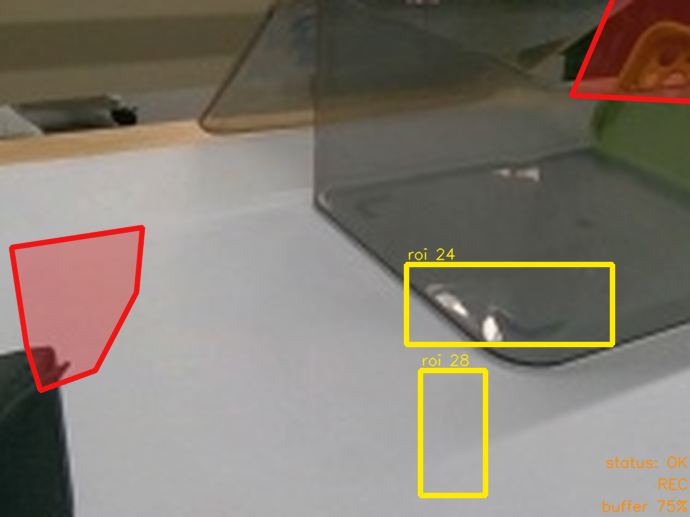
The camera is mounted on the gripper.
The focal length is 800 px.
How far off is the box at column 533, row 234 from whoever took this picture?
0.258m
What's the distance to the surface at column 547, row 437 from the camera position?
0.246m
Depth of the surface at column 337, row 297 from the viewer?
0.315m
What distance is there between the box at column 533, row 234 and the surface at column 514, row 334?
0.038m
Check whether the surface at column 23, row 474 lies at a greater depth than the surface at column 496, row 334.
no
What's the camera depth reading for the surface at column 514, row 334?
0.275m
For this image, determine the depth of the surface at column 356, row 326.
0.296m
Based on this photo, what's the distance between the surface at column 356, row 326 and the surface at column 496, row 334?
0.052m
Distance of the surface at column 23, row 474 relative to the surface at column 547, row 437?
0.195m
